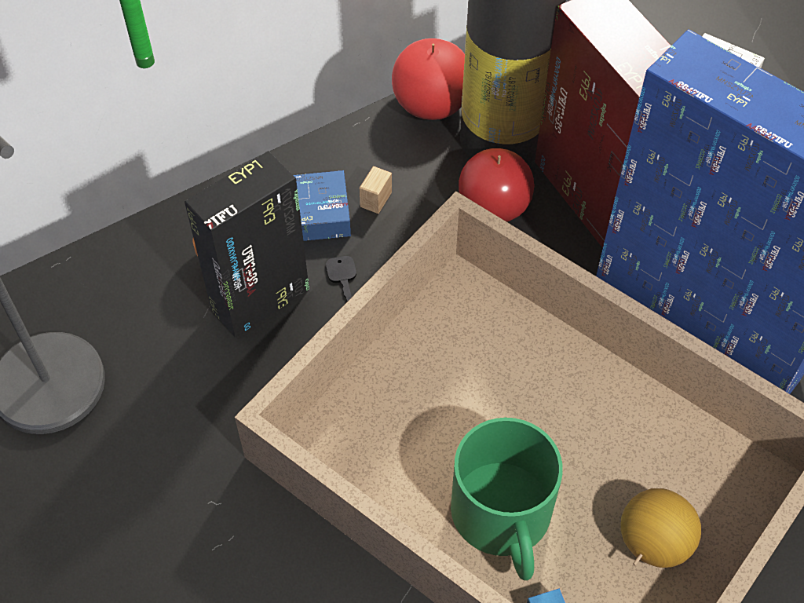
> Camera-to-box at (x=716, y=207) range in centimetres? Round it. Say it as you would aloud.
Ninety centimetres.
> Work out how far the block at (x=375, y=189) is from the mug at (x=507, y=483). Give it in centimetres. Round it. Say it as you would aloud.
Thirty-two centimetres.
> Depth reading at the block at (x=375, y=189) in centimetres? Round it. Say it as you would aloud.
One hundred fourteen centimetres.
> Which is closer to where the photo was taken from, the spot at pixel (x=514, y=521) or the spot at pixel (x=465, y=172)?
The spot at pixel (x=514, y=521).
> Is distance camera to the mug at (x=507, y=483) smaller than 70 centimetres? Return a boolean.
False
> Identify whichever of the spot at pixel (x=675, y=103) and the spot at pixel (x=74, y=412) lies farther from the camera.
The spot at pixel (x=74, y=412).
